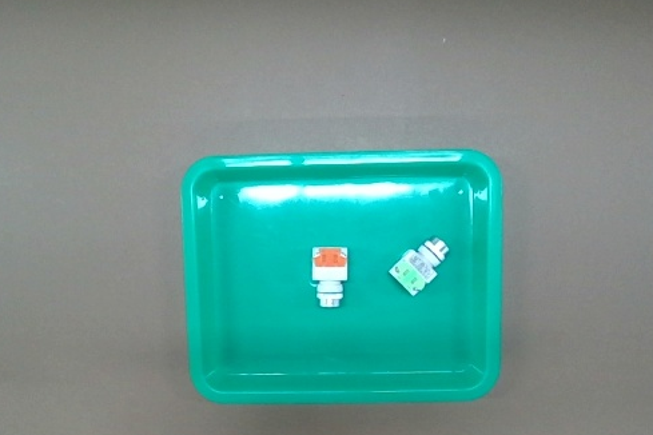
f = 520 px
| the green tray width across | 33.0 centimetres |
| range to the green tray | 56.7 centimetres |
